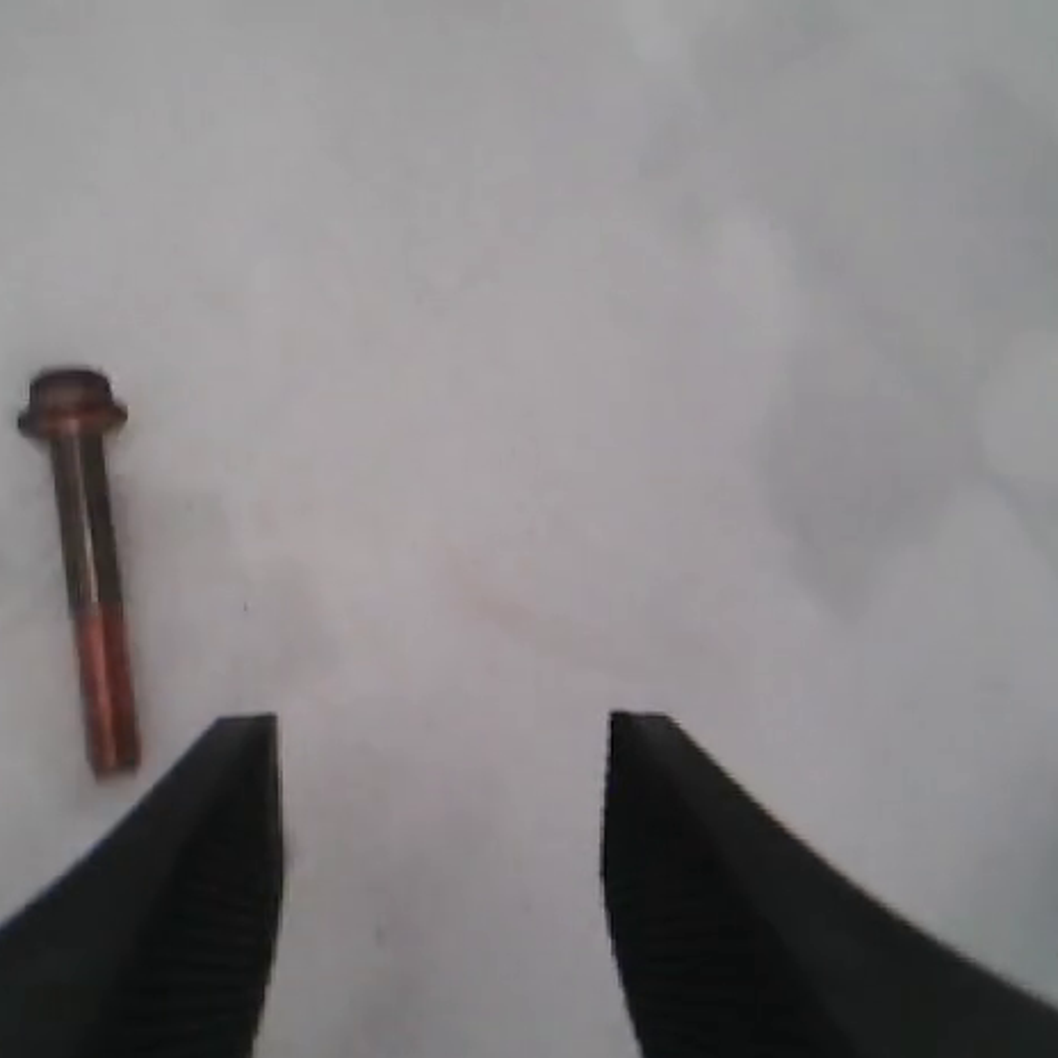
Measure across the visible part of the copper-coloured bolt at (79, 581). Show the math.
True size ≈ 6.5 cm
Opposite edges: (70, 367), (87, 759)
Size in pixels = √((87 - 70)² + (759 - 367)²) = 392 px
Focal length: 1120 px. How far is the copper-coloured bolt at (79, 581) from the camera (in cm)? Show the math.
Depth = focal length × true size / size in pixels = 1120 × 6.5 / 392 = 18.6 cm
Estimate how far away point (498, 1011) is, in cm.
20.0
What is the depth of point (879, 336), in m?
0.30
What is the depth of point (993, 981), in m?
0.07
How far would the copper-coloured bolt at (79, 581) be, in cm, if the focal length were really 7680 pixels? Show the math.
Depth = focal length × true size / size in pixels = 7680 × 6.5 / 392 = 127.3 cm
